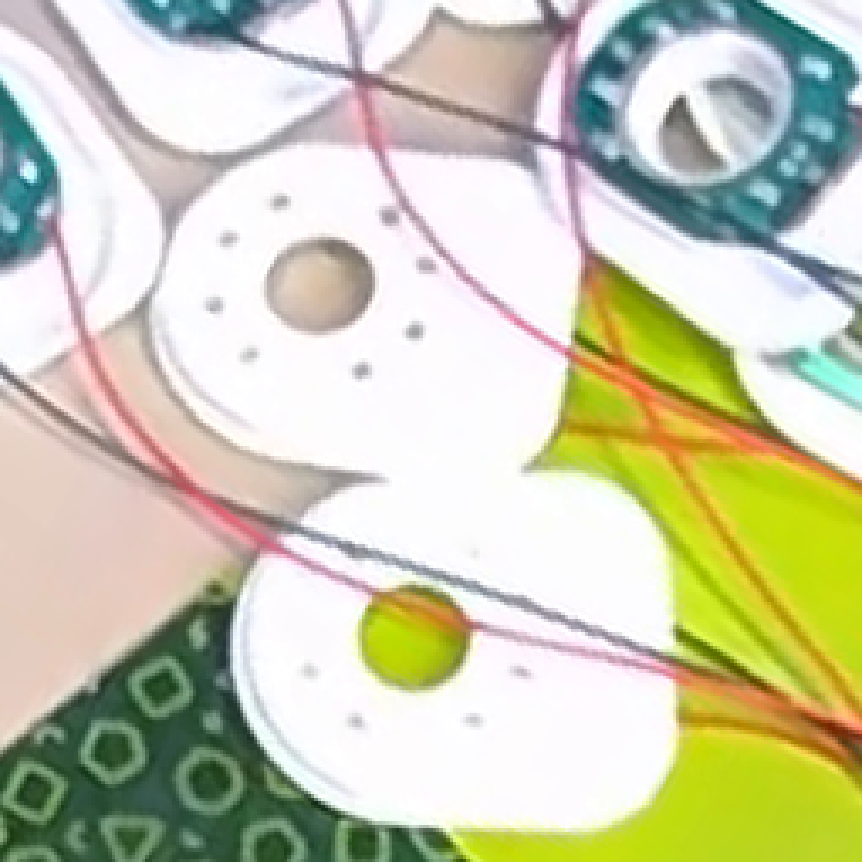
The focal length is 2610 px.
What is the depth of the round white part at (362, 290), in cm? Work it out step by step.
Endpoints: (145, 318), (576, 315)
Real size ≈ 5.9 cm
Apparent size = √((576 - 145)² + (318 - 315)²) = 431 px
Distance = focal length · real size / apparent size = 2610 · 5.9 / 431 = 35.7 cm
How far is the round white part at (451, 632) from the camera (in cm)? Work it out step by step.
Endpoints: (228, 652), (670, 652)
Real size ≈ 5.9 cm
Apparent size = 670 - 228 = 442 px
Distance = focal length · real size / apparent size = 2610 · 5.9 / 442 = 34.8 cm
